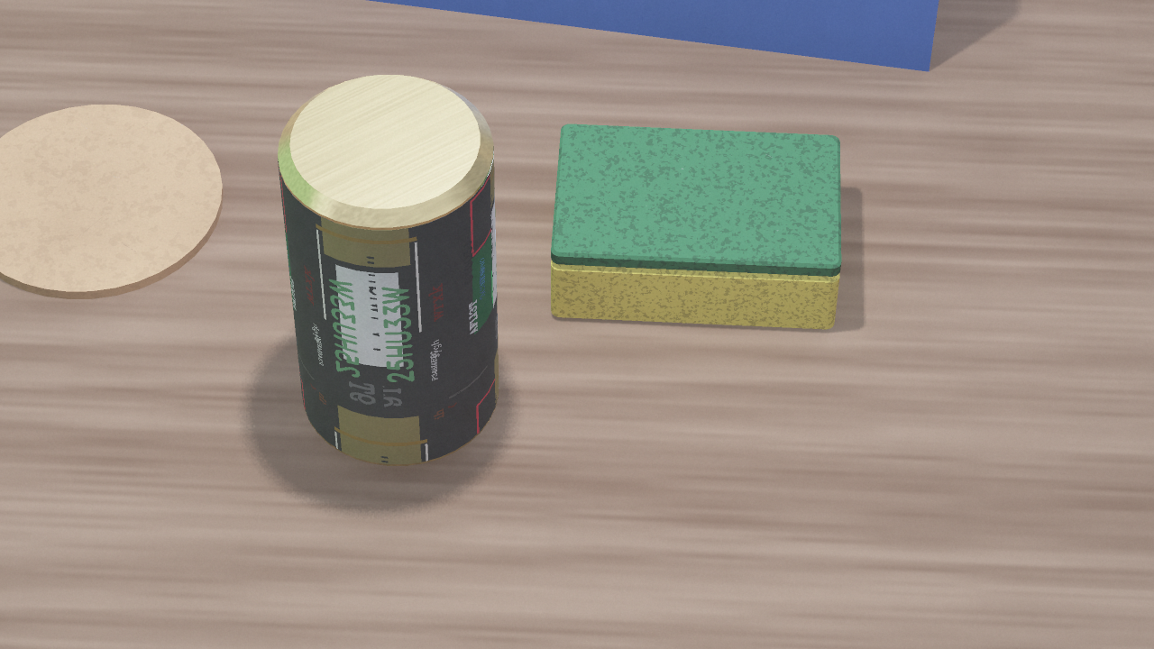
Teleop here, how wide is the can near column 392, row 267 so I can set the jaws, in metres?
0.065 meters.
distance from the coaster near column 103, row 201 to the can near column 392, row 267, in metres?
0.191 meters.
Is the sponge near column 697, row 226 more than 0.06 meters wide, edge to edge?
Yes.
